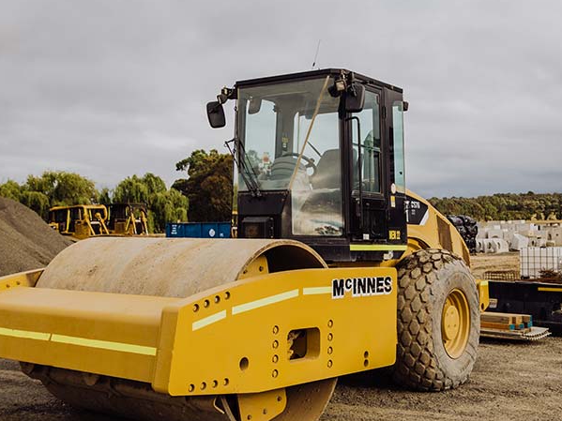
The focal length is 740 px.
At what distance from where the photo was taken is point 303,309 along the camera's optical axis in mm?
4800

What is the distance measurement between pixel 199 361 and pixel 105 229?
2382cm

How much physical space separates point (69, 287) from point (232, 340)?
146cm

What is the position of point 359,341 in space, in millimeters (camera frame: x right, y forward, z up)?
(562, 5346, -938)

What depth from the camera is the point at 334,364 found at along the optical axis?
505 centimetres

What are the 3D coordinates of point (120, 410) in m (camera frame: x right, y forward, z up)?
(-1.10, 5.06, -1.37)

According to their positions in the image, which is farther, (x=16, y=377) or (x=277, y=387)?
(x=16, y=377)

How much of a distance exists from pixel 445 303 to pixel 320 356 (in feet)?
7.01

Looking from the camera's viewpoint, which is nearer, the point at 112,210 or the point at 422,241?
the point at 422,241

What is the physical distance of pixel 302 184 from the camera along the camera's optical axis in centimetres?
616

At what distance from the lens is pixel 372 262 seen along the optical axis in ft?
21.2

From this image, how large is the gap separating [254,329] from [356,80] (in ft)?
8.95

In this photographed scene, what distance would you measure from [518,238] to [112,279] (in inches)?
1091

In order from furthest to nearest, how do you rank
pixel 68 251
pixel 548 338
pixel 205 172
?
pixel 205 172, pixel 548 338, pixel 68 251

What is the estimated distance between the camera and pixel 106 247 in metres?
5.36

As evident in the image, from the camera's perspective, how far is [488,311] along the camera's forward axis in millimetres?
10423

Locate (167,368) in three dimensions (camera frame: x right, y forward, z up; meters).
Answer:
(-0.60, 3.92, -0.84)

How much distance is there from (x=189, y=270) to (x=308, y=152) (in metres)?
1.89

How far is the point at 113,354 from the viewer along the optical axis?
4.19 m

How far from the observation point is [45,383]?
5344 millimetres

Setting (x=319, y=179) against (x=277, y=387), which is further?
(x=319, y=179)

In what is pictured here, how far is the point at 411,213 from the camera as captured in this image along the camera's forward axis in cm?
739

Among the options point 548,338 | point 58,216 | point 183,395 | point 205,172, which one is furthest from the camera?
point 205,172
